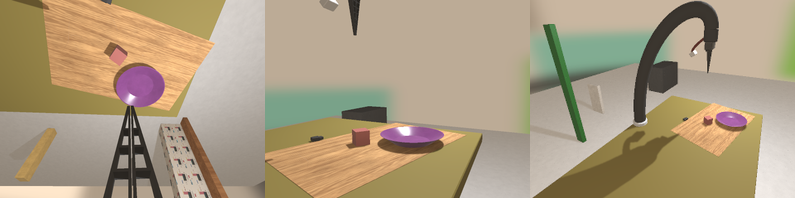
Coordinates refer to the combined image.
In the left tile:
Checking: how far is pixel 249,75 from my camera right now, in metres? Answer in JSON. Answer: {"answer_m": 1.47}
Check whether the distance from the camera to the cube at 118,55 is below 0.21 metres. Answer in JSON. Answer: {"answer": false}
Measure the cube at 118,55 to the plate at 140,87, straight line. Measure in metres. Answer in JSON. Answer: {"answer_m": 0.15}
